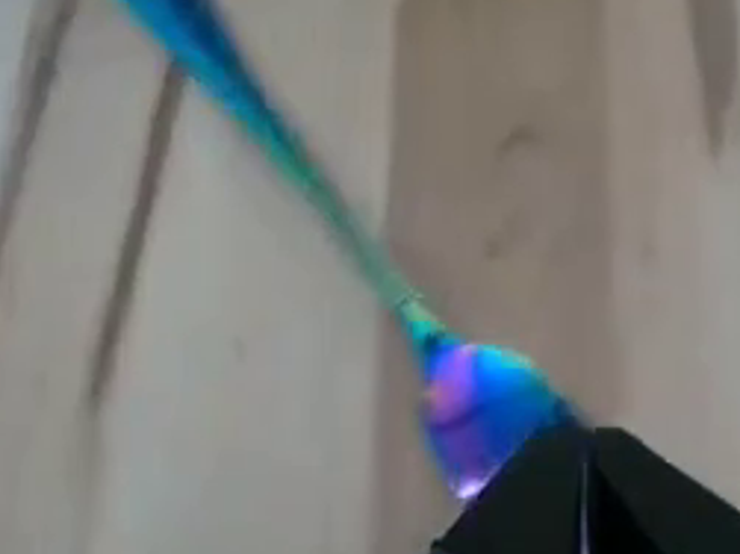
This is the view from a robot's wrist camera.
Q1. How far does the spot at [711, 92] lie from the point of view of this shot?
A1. 0.181 m

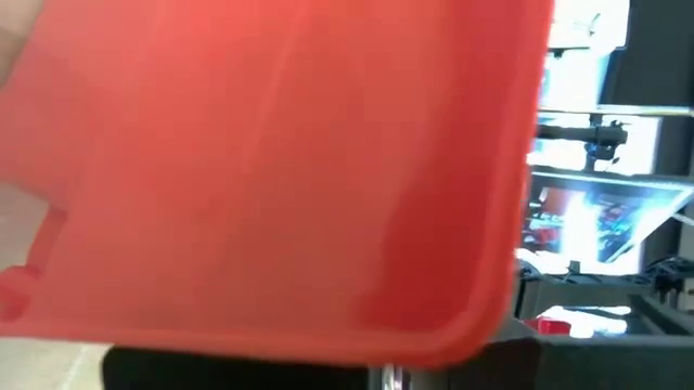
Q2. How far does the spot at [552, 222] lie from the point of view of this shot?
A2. 1.061 m

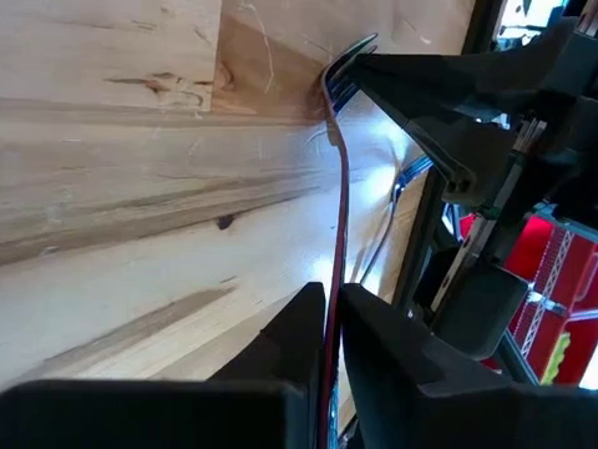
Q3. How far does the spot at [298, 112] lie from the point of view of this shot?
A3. 0.163 m

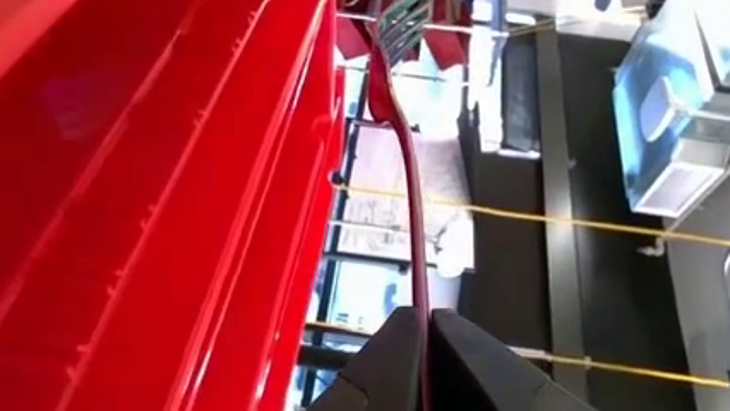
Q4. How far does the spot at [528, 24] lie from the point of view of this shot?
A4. 4.423 m

